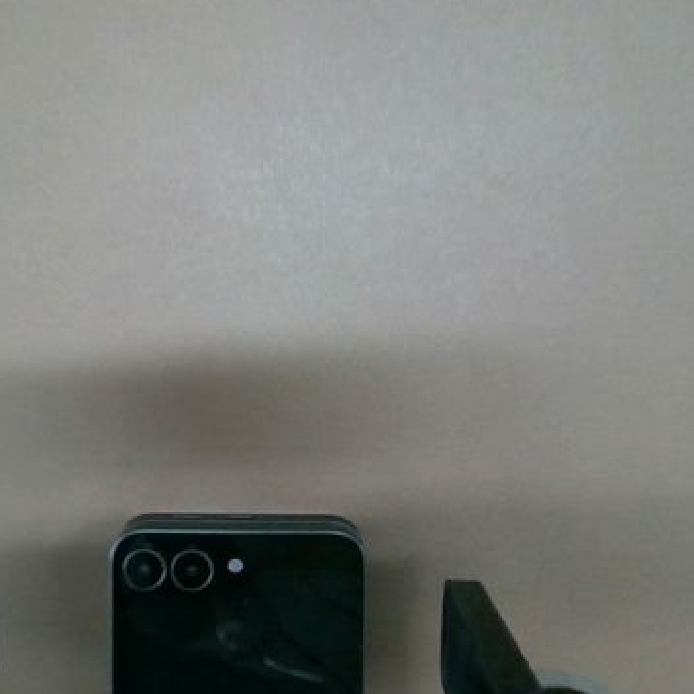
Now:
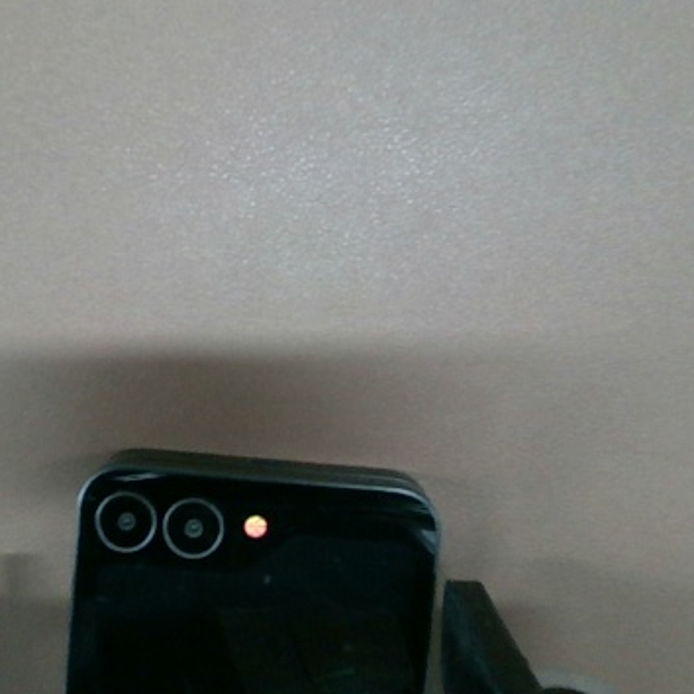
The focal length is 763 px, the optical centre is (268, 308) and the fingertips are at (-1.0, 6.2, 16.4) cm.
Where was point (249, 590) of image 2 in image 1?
[235, 610]
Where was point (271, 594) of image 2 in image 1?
[250, 613]
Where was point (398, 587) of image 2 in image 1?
[340, 607]
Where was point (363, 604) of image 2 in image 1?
[316, 616]
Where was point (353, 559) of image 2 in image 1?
[306, 584]
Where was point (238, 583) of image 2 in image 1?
[226, 605]
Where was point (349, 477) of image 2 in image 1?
[298, 524]
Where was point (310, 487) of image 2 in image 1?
[270, 535]
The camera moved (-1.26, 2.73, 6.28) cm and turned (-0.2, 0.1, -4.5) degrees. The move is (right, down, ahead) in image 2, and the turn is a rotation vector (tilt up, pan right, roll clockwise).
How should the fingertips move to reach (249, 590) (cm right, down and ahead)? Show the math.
Match in image 1: (235, 610)
Lens distortion: small
Without the rotation = (235, 610) rotated by (0.2, -0.1, 4.5) degrees = (210, 603)
Parallax in x = 210 - 249 = -39 px
Pixels from centre = 210 - 268 = -58 px
Depth = (focal length × move right - pixels from centre × move ahead) / parallax = (763 × (-1.26) - (-58) × 6.28) / (-39) = (-961.38 - (-364.24)) / (-39) = -597.14 / (-39) = 15.3 cm
Right of the camera = (x - centre x) × depth / focal length = (249 - 268) × 15.3 / 763 = -0.4 cm
Down from the camera = (y - centre y) × depth / focal length = (590 - 308) × 15.3 / 763 = 5.7 cm
Offset = (right, down, depth) - fingertips = (-0.4, 5.7, 15.3) - (-1.0, 6.2, 16.4) = (0.6, -0.5, -1.1) cm
Between the fingers? yes
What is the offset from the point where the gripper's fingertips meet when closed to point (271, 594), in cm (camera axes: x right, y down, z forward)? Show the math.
Match in image 1: (250, 613)
Lens distortion: small
Without the rotation = (250, 613) rotated by (0.2, -0.1, 4.5) degrees = (225, 608)
Parallax in x = 225 - 271 = -46 px
Pixels from centre = 225 - 268 = -43 px
Depth = (focal length × move right - pixels from centre × move ahead) / parallax = (763 × (-1.26) - (-43) × 6.28) / (-46) = (-961.38 - (-270.04)) / (-46) = -691.34 / (-46) = 15.0 cm
Right of the camera = (x - centre x) × depth / focal length = (271 - 268) × 15.0 / 763 = 0.1 cm
Down from the camera = (y - centre y) × depth / focal length = (594 - 308) × 15.0 / 763 = 5.6 cm
Offset = (right, down, depth) - fingertips = (0.1, 5.6, 15.0) - (-1.0, 6.2, 16.4) = (1.1, -0.6, -1.4) cm
Between the fingers? yes
